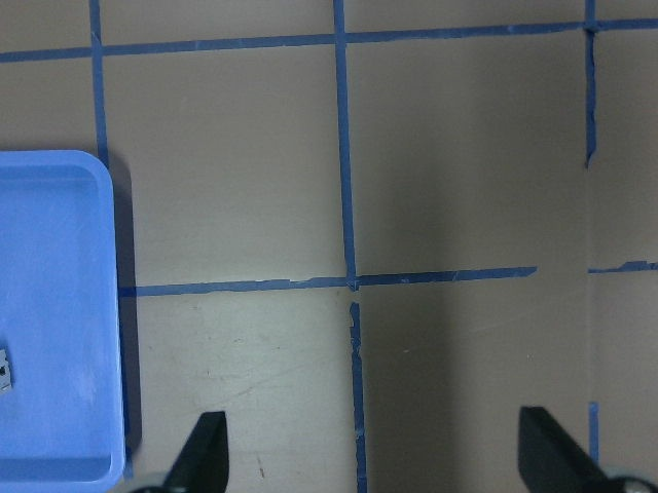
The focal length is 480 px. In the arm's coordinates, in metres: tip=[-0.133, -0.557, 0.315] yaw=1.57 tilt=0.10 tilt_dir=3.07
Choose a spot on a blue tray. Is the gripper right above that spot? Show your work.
Blue tray: pixel (63, 406)
Spot straight below the gripper: (345, 300)
Offset right in the image: about -0.290 m
Offset up in the image: about -0.103 m
Image right, in the arm's axes = (cos(yaw), sin(yaw)) = (cos(1.57), sin(1.57)) = (0.001, 1.000)
Image up, in the arm's axes = (-sin(yaw), cos(yaw)) = (-1.000, 0.001)
Move = offset right * image right + offset up * image up = -0.290 * (0.001, 1.000) + (-0.103) * (-1.000, 0.001) = (0.103, -0.290) m
Goal = tip + move = (-0.133, -0.557) + (0.103, -0.290) = (-0.030, -0.847) m
Distance to move = sqrt(0.103^2 + (-0.290)^2) = 0.308 m
Lined up (within 0.02 m)? 0.308 >= 0.02, so no
